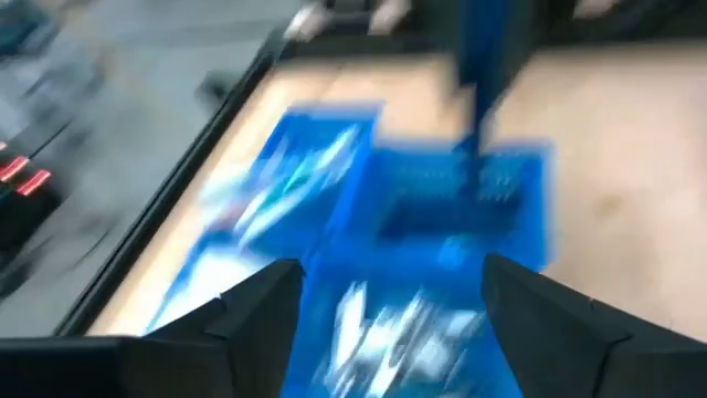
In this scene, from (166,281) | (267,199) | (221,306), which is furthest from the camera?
(166,281)

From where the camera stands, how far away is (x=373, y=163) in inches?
13.20

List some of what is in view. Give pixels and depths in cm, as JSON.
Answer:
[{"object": "blue plastic compartment tray", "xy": [442, 222], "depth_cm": 33.4}]

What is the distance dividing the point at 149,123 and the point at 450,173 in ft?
8.353

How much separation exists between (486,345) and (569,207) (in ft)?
0.481

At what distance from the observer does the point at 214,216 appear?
313 millimetres

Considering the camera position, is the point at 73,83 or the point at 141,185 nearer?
the point at 141,185

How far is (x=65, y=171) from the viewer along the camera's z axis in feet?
7.389

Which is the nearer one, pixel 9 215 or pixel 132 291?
pixel 132 291

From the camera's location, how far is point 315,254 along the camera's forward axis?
28.4cm

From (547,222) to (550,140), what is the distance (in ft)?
0.490

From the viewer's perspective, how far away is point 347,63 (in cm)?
54.2

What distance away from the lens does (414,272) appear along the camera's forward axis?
10.10 inches

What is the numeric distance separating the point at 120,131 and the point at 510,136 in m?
2.699

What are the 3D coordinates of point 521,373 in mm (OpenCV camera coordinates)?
(39, 40, 84)

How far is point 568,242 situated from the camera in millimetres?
293

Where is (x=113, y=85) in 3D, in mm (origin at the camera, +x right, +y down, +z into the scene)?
(-1960, -941, 2851)

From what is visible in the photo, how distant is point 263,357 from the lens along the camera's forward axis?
2.96 inches
